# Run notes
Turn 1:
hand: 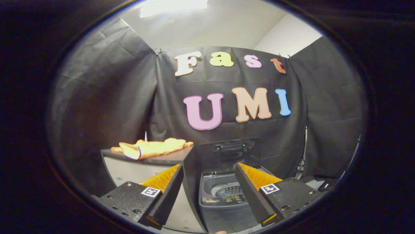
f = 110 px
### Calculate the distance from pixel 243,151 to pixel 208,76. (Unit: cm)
70.0 cm

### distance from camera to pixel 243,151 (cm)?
54.7 cm

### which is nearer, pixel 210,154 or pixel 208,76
pixel 210,154

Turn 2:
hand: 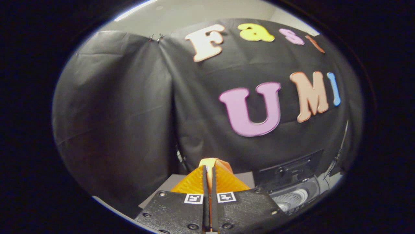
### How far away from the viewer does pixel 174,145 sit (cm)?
55.5 cm

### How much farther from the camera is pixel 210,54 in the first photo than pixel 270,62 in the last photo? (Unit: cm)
44.7 cm

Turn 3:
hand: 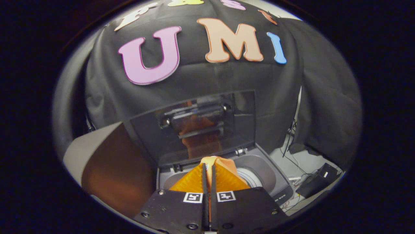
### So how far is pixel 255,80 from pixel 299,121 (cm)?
75.6 cm

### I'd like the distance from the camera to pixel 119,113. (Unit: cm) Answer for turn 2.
35.4 cm

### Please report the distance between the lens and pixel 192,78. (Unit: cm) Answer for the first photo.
81.1 cm

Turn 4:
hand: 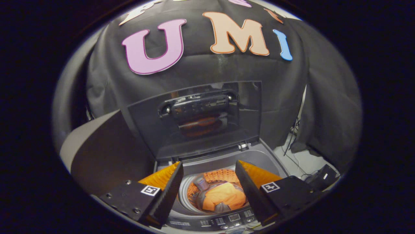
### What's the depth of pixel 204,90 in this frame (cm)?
23.0 cm

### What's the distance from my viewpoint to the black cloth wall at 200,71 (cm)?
39.0 cm

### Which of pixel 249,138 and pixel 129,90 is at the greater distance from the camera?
pixel 129,90

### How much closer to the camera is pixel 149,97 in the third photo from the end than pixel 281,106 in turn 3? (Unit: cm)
15.2 cm

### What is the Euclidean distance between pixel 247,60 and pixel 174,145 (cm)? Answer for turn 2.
64.8 cm

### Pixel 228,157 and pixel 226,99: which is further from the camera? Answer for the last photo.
pixel 228,157

